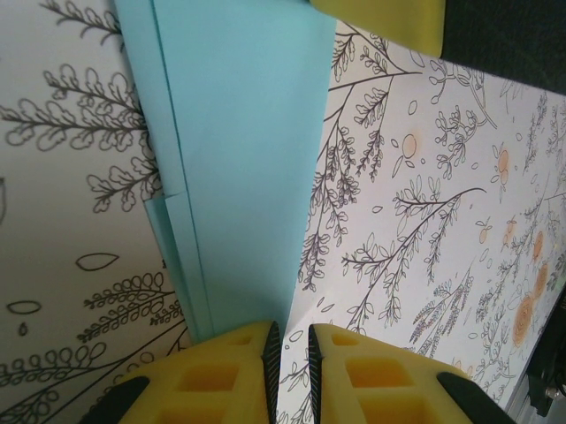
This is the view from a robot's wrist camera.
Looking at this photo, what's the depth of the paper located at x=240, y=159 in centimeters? The camera is 7.9 cm from the paper located at x=240, y=159.
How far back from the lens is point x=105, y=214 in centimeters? Looks like 6.5 cm.
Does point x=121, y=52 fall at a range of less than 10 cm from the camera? Yes.
